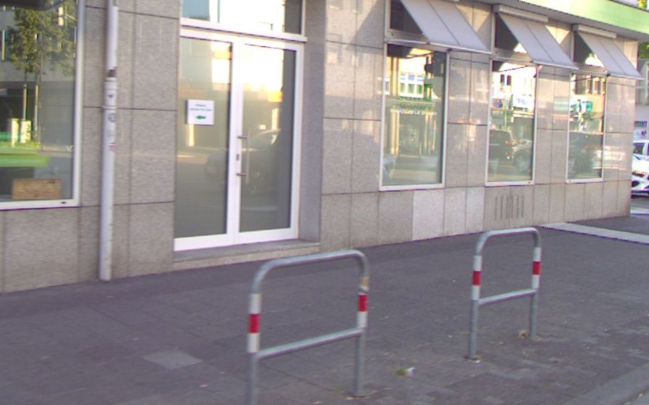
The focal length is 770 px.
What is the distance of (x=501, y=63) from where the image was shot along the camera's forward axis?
1316 cm

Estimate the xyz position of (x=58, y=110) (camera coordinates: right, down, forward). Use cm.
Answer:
(-247, -81, 682)

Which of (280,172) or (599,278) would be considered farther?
(280,172)

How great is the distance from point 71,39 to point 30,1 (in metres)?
0.85

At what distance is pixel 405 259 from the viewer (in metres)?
8.75

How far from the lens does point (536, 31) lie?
11812mm

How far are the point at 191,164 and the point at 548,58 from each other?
5.96m

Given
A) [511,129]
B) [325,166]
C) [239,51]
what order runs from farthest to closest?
[511,129] → [325,166] → [239,51]

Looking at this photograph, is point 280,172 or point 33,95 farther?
point 280,172

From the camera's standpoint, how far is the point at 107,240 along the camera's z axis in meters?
6.79

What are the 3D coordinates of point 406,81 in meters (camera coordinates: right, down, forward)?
(1.04, -1.51, 10.10)

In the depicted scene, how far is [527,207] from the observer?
12661mm

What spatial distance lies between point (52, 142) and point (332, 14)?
145 inches

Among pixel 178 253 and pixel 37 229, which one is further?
pixel 178 253

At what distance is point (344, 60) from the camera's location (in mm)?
9140

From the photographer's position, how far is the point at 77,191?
6.60 m

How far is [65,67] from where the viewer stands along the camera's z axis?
6694mm

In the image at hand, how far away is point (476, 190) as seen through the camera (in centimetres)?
1152

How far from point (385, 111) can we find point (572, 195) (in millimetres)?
5275

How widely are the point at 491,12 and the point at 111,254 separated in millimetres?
7113

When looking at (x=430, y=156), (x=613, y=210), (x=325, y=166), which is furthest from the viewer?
(x=613, y=210)

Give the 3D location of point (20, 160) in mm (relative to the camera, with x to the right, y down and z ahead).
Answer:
(-2561, -333, 6189)

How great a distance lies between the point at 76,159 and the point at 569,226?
8.39 metres
